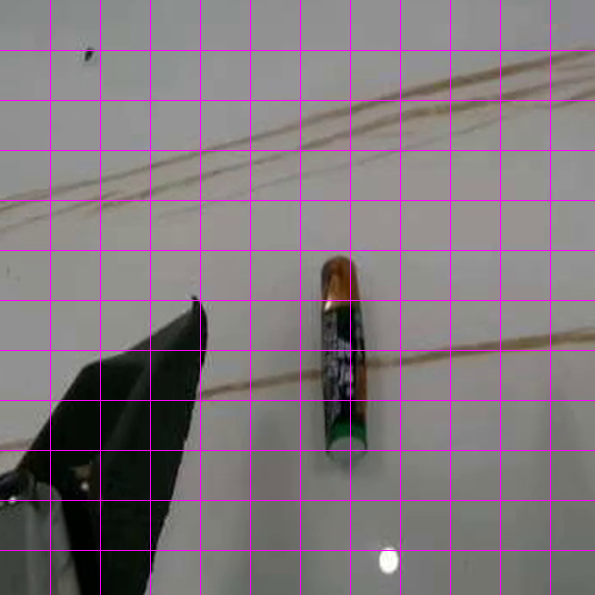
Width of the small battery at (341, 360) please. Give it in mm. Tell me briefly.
Something like 11 mm.
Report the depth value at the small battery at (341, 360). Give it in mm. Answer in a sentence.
It's about 137 mm away.
